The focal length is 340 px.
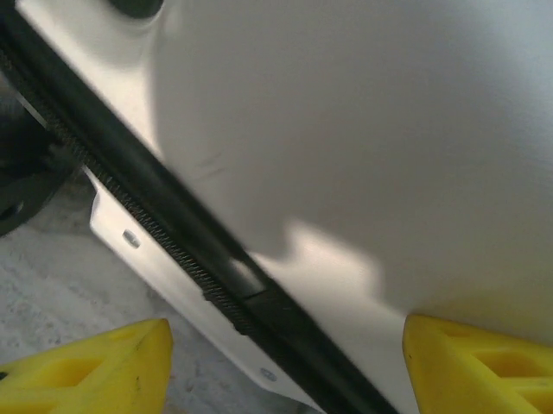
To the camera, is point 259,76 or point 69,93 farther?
point 69,93

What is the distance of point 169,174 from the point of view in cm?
10.1

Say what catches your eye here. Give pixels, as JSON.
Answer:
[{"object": "zipper band", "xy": [173, 250]}]

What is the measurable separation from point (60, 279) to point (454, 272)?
20.9 cm

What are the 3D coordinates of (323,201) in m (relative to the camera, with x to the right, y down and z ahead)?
(0.010, -0.001, 0.081)

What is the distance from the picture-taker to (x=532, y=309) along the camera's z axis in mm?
70

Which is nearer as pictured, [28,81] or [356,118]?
[356,118]

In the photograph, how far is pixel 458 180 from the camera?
6.4cm

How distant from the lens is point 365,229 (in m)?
0.08

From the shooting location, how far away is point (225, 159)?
8.8 cm

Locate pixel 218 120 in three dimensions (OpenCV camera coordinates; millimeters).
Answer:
(-15, -21, 83)

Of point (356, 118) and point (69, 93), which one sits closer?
point (356, 118)

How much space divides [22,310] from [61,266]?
1.14 inches

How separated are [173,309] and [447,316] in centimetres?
18.5

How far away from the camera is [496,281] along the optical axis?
0.233 ft

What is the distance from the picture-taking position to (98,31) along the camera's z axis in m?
0.09

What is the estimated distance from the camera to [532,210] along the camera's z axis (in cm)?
6.1

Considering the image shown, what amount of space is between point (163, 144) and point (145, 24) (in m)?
0.03
